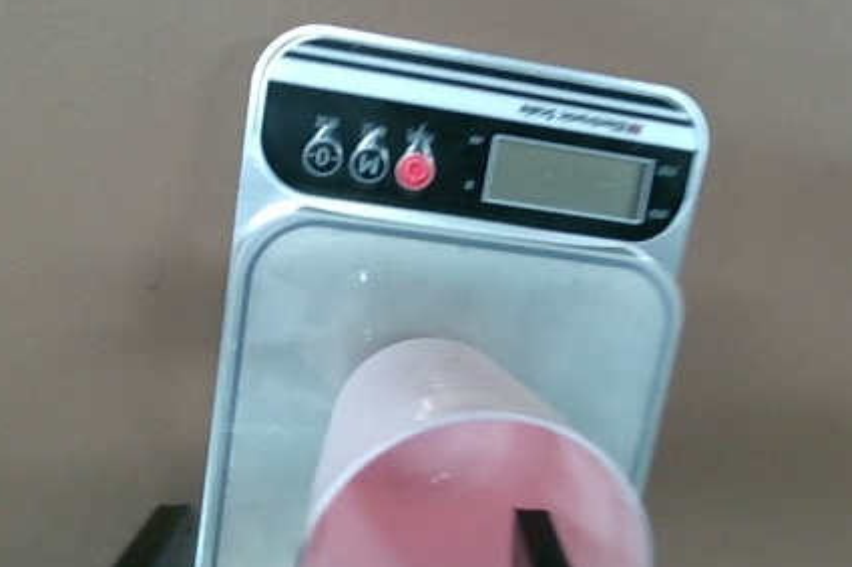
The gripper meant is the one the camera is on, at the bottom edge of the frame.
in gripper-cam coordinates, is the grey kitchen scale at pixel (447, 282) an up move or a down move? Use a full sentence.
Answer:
As shown by the wrist cam, the gripper reaches the grey kitchen scale at pixel (447, 282) in aim by moving up.
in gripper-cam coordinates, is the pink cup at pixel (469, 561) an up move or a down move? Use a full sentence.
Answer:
As shown by the wrist cam, the gripper reaches the pink cup at pixel (469, 561) in aim by moving down.
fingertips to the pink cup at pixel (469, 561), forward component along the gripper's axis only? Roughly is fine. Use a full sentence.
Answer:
To be level with the pink cup at pixel (469, 561), the gripper must still advance 5 cm.
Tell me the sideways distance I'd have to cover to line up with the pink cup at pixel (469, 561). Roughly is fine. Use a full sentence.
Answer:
Laterally, the pink cup at pixel (469, 561) lies away from the gripper tips by 3 cm to the right.
